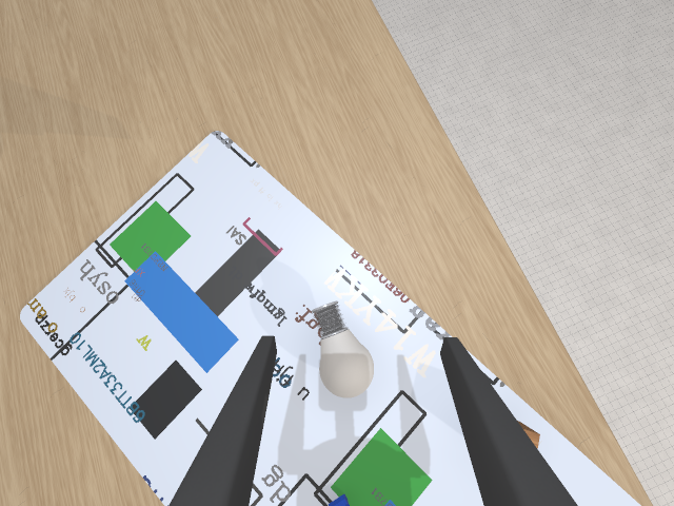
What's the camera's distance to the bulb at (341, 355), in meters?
The depth is 0.238 metres.
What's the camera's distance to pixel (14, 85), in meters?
The depth is 0.362 metres.
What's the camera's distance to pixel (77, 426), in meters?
The depth is 0.280 metres.
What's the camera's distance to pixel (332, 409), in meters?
The depth is 0.269 metres.
